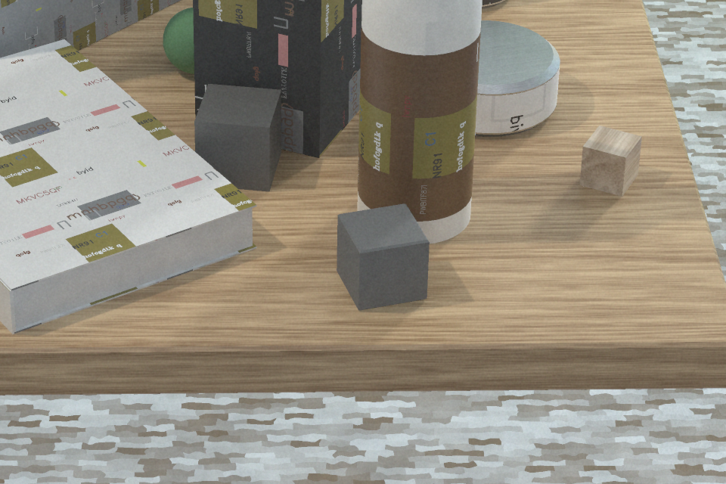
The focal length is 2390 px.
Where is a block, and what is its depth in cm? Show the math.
Pixel: (610, 160)
Endpoints: (602, 190), (618, 130)
Span in the image = sqrt((618 - 602)^2 + (190 - 130)^2) = 62 px
Actual span: about 3.5 cm
Depth = focal length * actual span / span in the image = 2390 * 3.5 / 62 = 134.9 cm
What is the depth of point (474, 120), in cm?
127.5
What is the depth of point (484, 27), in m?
1.42
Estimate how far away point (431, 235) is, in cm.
129.1
